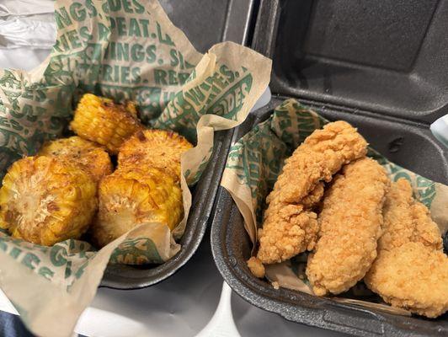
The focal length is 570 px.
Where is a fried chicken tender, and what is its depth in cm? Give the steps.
Position in the image: (306, 189)
Edges: (264, 262), (344, 122)
Apparent size = √((344 − 264)² + (262 − 122)²) = 161 px
Physical size ≈ 10.3 cm
Distance = focal length × physical size ÷ apparent size = 570 × 10.3 ÷ 161 = 36.5 cm
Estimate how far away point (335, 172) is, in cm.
37.6
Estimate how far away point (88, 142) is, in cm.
41.0
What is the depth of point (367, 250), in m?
0.334
